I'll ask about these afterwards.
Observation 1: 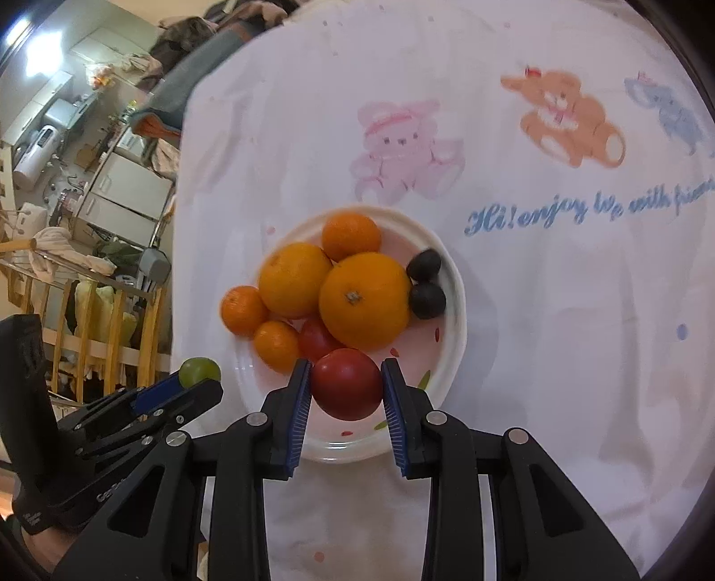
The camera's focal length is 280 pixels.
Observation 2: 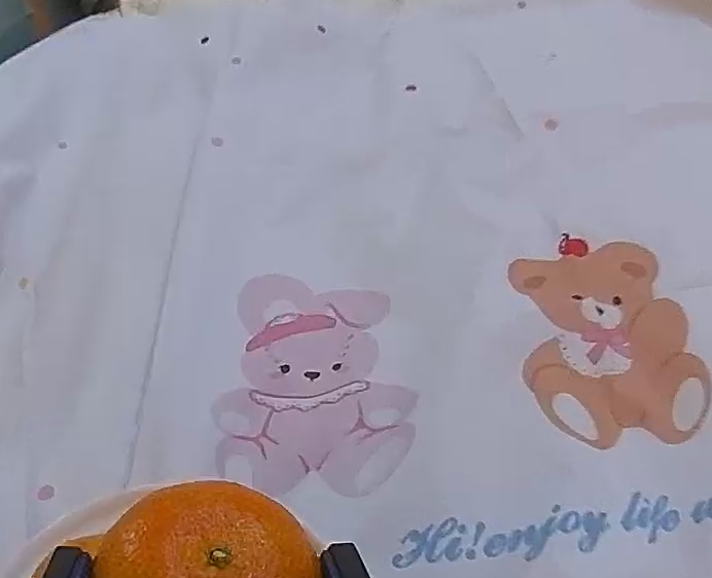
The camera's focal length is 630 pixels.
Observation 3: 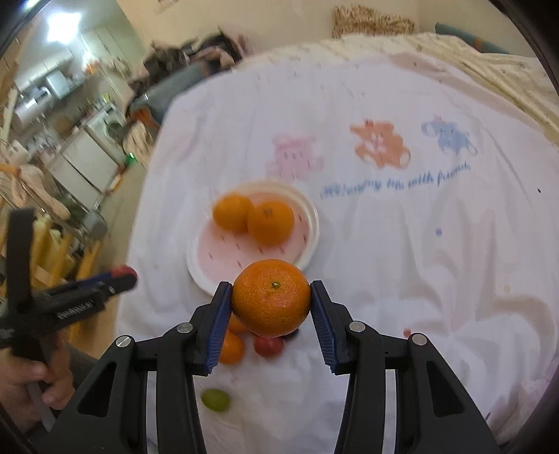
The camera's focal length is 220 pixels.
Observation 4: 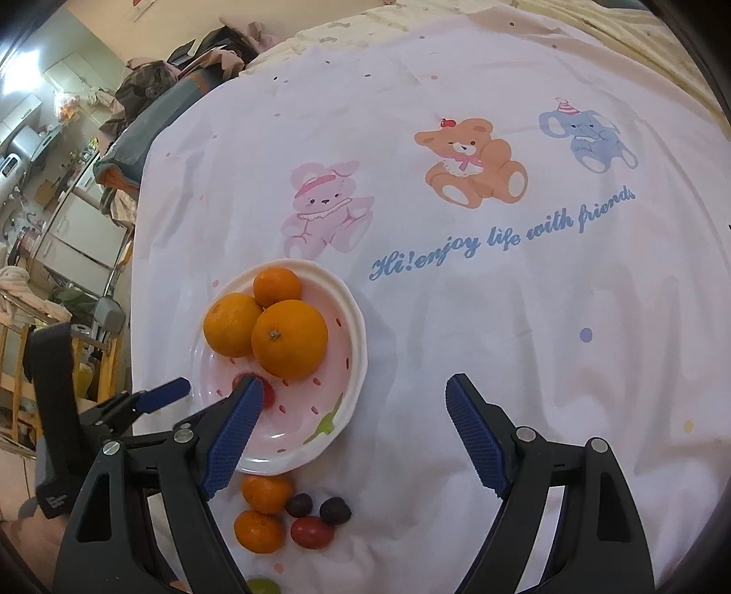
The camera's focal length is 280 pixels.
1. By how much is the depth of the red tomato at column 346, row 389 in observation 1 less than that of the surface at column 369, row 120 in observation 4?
220 millimetres
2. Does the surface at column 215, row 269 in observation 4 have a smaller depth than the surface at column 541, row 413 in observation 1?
nope
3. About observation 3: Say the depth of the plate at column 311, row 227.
approximately 279 millimetres
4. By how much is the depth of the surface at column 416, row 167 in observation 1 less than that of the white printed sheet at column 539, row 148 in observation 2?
229 millimetres
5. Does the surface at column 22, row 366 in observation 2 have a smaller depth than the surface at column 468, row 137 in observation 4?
nope
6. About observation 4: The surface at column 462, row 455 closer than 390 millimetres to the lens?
yep
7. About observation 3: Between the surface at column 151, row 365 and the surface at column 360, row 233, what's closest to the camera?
the surface at column 151, row 365
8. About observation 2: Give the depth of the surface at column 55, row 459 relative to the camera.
approximately 321 millimetres
